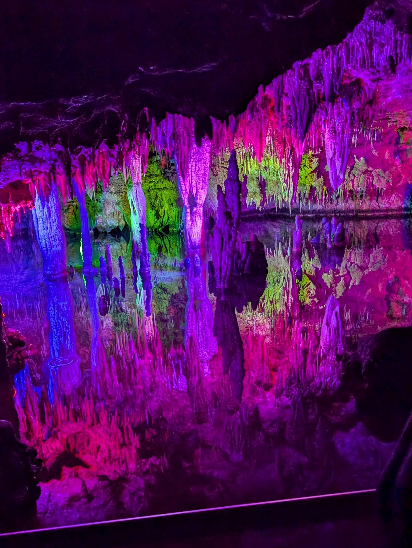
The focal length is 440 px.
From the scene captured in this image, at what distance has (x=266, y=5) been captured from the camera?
1.54m

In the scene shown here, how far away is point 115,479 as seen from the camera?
1.38m

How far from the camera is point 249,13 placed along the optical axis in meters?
1.55

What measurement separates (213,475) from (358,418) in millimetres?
677

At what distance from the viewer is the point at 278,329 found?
116 inches

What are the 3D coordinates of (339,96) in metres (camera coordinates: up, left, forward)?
(1.10, -0.84, 2.96)

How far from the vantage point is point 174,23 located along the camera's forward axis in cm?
153

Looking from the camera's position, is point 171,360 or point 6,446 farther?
point 171,360

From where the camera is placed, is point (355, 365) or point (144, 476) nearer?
point (144, 476)

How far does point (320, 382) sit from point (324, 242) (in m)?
6.17

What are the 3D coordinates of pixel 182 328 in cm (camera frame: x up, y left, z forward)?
(-39, 17, 313)

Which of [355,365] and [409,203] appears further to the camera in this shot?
[409,203]

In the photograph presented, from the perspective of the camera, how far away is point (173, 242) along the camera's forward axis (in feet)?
30.8

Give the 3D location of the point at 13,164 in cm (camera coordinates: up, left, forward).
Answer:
(66, 118, 269)

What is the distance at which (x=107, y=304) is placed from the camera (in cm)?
419

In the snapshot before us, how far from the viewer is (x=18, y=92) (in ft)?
5.03

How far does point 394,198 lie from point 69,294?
25.5 feet

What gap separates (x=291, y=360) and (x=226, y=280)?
2973 mm

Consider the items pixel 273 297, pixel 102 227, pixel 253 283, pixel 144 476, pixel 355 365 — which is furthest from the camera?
pixel 102 227

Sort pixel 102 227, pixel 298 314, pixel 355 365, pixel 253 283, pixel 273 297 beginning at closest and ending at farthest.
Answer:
1. pixel 355 365
2. pixel 298 314
3. pixel 273 297
4. pixel 253 283
5. pixel 102 227

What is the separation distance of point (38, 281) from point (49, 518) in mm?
4975

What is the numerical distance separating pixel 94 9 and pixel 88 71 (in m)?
0.18

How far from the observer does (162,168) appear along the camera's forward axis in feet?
25.2
